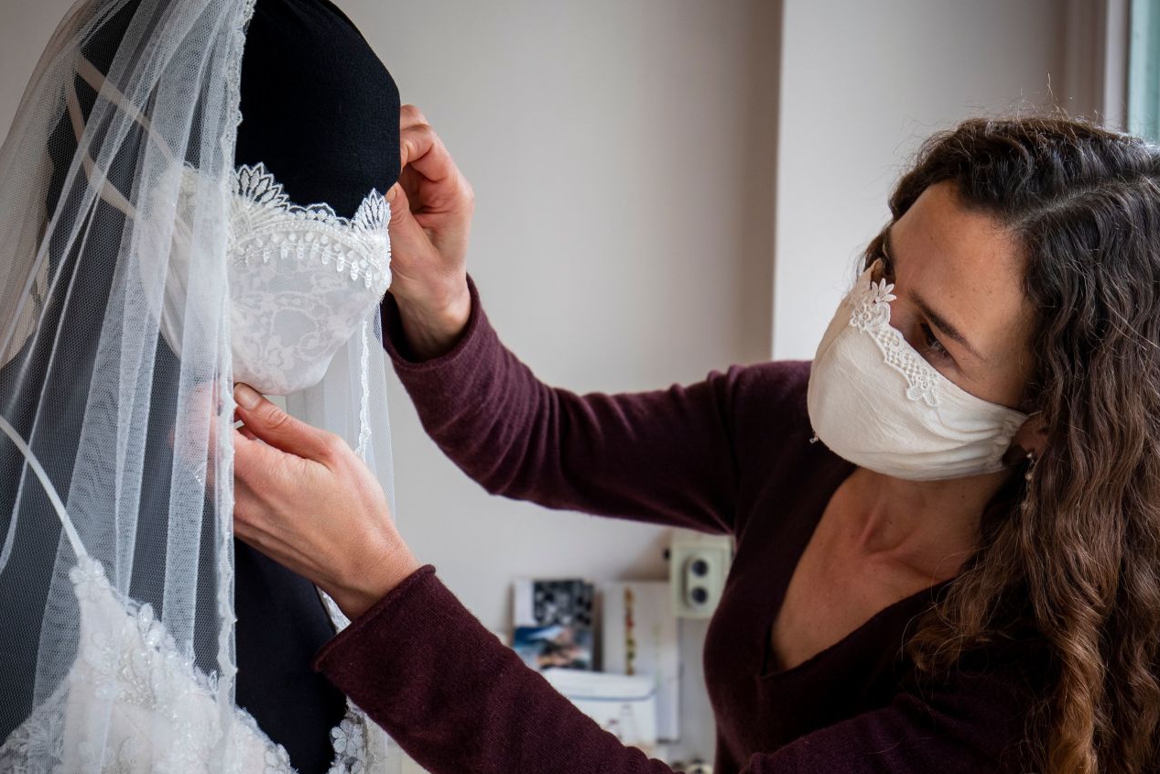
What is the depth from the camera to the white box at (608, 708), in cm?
209.4
